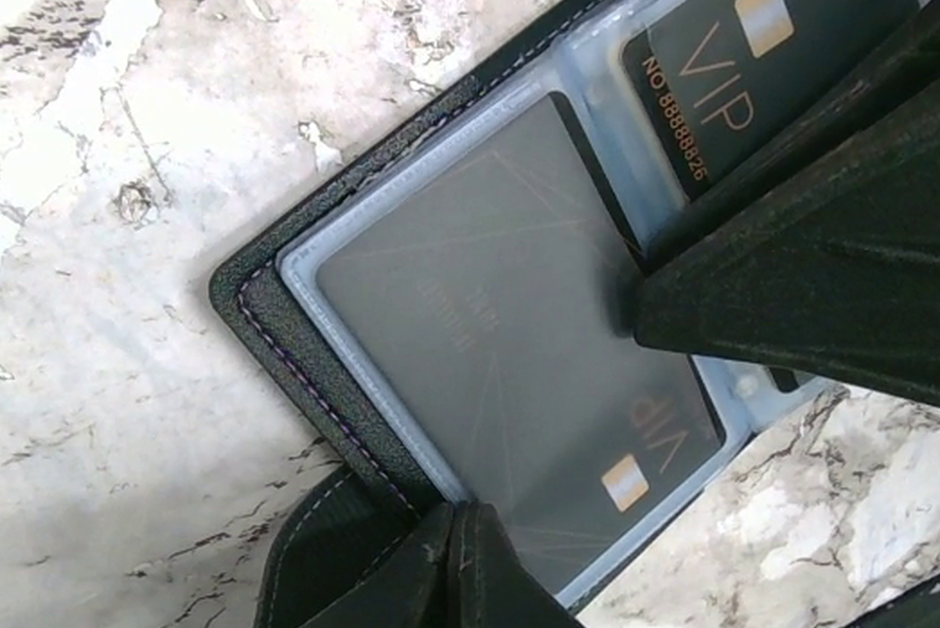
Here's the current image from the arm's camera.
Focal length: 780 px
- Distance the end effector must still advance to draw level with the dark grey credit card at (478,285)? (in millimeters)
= 27
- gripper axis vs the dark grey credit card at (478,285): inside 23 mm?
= No
